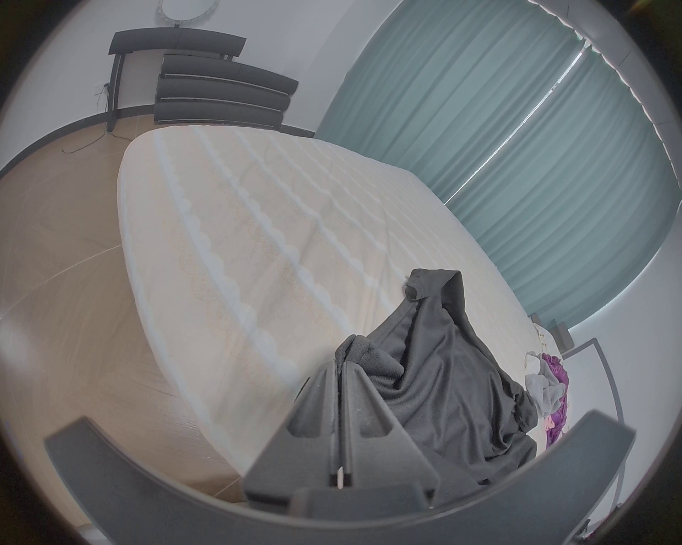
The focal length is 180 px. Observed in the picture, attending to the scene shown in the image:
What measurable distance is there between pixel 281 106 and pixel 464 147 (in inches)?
67.32

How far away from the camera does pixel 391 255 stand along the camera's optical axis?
30.9 cm

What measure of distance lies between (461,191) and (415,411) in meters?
1.634

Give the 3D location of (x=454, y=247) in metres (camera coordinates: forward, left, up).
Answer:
(0.599, -0.413, 0.092)

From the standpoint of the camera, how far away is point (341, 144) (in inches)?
68.54

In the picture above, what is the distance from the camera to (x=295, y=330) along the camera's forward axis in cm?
15.7

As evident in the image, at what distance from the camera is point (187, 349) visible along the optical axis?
0.106 m

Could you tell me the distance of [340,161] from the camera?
0.479 metres

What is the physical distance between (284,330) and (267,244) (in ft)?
0.312

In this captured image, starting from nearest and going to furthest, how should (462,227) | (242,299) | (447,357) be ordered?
(242,299) < (447,357) < (462,227)

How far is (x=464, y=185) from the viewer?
1.218m

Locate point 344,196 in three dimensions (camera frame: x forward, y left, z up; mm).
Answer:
(350, -8, 152)

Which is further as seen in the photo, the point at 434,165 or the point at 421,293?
the point at 434,165

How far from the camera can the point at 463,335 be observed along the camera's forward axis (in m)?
0.280

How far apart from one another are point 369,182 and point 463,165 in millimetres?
1268

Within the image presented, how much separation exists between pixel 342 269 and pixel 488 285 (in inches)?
27.47

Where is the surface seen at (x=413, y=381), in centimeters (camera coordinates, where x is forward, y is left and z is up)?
(16.5, -7.5, -11.2)

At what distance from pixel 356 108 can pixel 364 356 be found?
7.206ft

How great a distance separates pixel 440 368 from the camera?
0.203 meters

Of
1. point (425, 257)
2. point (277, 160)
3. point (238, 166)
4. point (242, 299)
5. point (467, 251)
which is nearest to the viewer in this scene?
point (242, 299)

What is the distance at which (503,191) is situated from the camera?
1048 millimetres

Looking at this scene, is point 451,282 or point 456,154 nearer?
point 451,282

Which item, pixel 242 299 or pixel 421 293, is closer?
pixel 242 299
